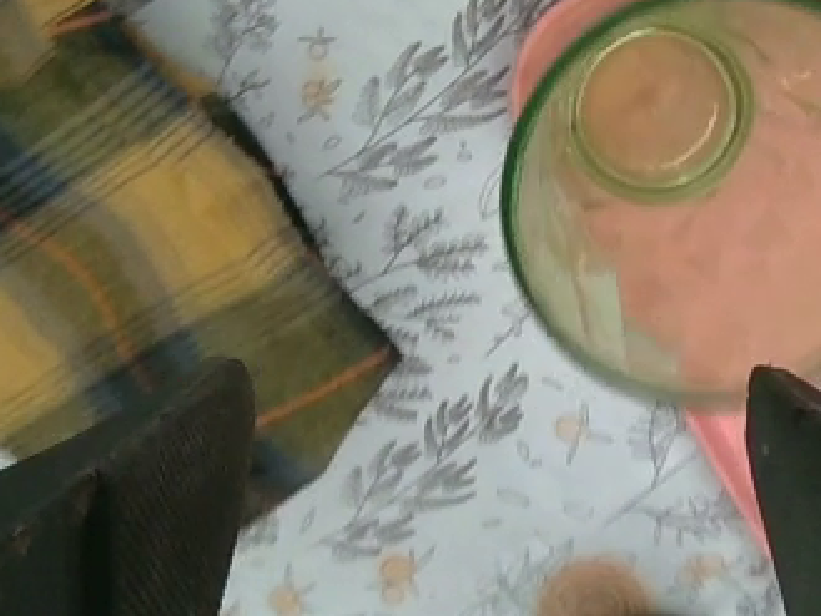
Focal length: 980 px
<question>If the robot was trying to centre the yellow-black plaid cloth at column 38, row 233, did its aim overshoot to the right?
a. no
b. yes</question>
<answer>b.</answer>
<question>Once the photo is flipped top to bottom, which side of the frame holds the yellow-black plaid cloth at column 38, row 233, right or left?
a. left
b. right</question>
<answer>a.</answer>
